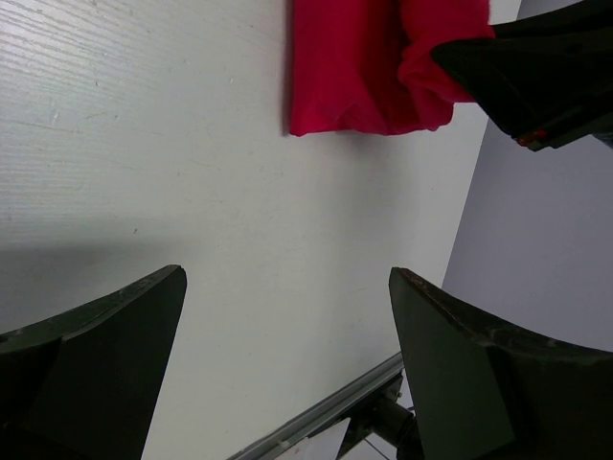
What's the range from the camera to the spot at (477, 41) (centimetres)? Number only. 23.8
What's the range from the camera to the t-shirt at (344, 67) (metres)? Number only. 0.287
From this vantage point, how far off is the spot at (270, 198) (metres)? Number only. 0.320
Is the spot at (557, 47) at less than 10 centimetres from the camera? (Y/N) N.
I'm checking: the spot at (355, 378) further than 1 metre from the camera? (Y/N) N.
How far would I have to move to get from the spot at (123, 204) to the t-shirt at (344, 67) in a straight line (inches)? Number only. 7.4
